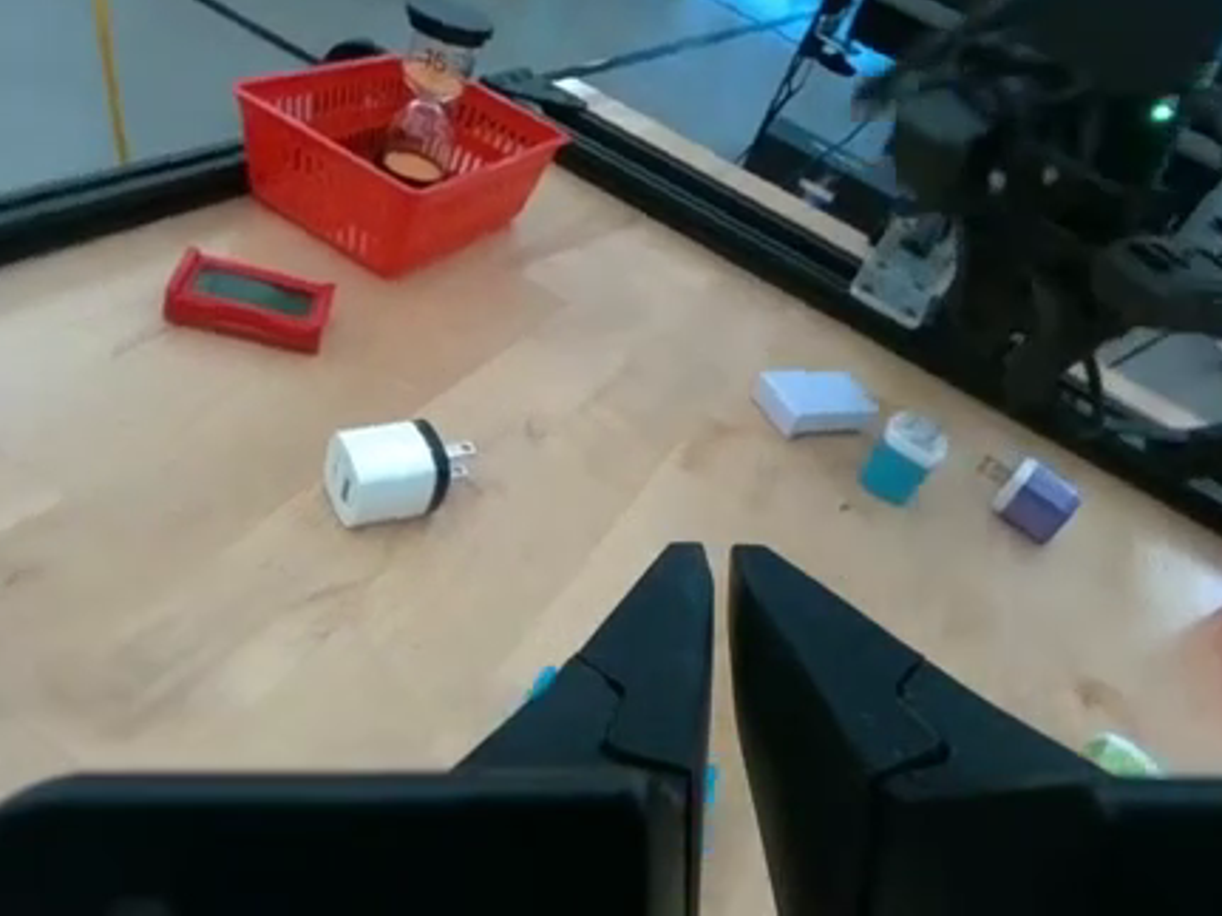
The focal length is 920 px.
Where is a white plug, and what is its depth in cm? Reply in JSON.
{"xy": [392, 472], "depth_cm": 30.8}
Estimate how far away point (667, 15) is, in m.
4.494
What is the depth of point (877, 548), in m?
0.420
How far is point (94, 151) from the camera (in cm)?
199.4
